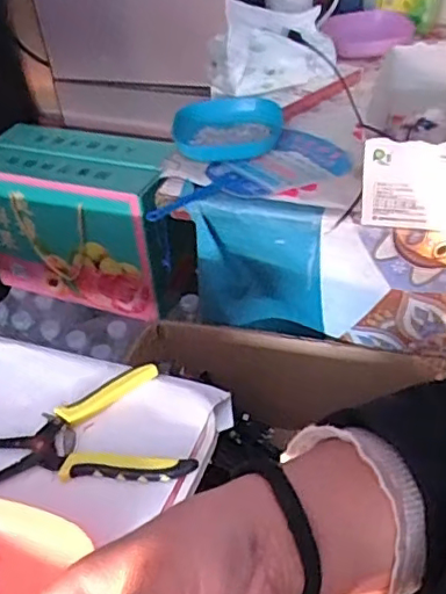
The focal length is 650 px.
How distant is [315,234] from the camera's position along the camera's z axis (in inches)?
28.02

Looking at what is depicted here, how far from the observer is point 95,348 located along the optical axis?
1.008 meters

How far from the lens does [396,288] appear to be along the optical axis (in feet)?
2.372

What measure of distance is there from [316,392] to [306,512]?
1.926 feet

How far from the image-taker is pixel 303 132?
0.827m

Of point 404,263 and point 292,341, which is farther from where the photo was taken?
point 292,341

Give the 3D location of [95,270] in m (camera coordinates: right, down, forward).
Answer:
(-0.201, -0.041, 1.025)

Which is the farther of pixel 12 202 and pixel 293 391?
pixel 12 202

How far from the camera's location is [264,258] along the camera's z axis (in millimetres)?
768

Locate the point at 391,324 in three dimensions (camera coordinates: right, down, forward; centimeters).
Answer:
(19.8, 3.2, 76.4)

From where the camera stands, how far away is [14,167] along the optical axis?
96.7 cm

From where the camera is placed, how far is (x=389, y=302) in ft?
2.429

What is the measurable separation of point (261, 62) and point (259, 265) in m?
0.284

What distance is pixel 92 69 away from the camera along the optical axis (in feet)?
3.453

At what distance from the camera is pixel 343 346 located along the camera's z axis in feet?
2.657

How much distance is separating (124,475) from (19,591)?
105mm

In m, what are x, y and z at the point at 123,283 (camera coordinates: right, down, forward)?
(-0.156, -0.020, 1.015)

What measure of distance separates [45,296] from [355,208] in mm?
620

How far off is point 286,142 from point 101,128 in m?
0.384

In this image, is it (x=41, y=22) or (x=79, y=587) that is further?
(x=41, y=22)

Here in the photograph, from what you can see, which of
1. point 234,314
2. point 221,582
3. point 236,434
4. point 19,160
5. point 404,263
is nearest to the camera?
point 221,582

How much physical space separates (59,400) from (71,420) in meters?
0.030

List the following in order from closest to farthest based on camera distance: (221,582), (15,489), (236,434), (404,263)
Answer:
(221,582) < (15,489) < (404,263) < (236,434)
